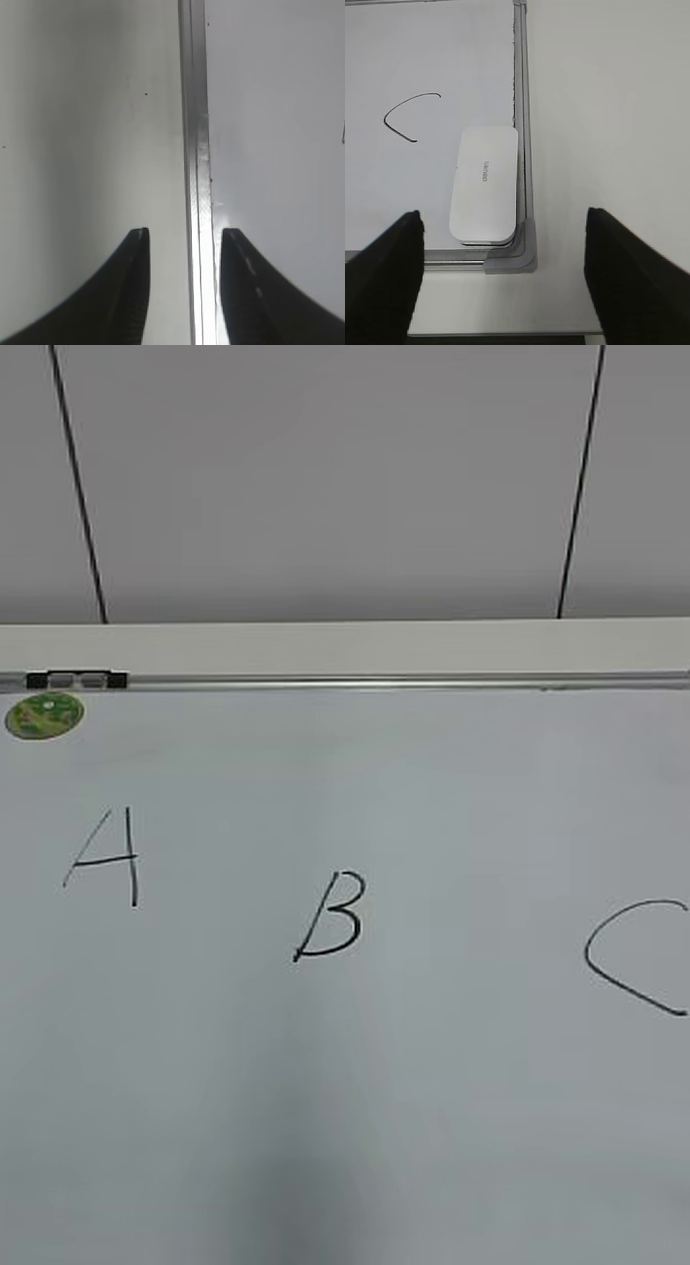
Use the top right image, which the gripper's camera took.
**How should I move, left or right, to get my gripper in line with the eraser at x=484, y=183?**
left

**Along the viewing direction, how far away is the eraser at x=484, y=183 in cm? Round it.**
about 35 centimeters

